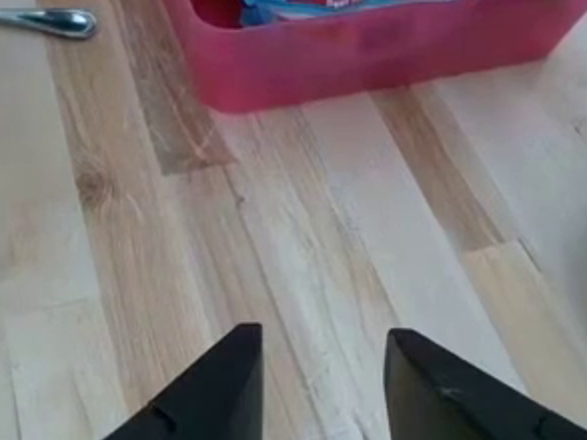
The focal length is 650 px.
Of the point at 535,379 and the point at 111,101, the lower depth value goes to the point at 535,379.
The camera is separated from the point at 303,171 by 35.4 centimeters.
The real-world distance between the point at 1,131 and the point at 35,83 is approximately 3.8 centimeters.
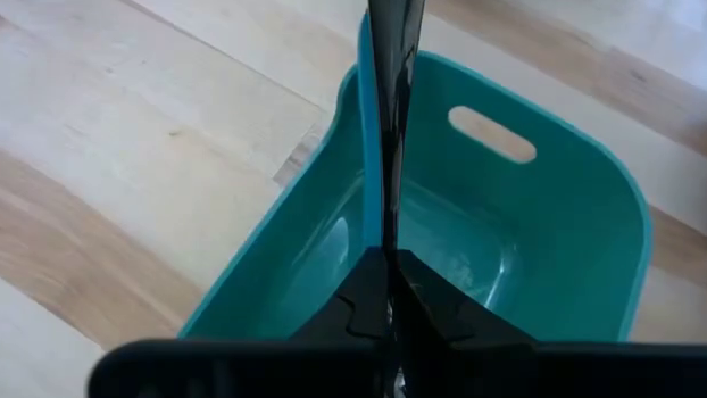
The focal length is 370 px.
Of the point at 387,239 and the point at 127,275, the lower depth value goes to the point at 387,239.
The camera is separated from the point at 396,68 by 9.0 centimeters.
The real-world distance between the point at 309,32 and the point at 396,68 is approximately 12.6 centimeters.
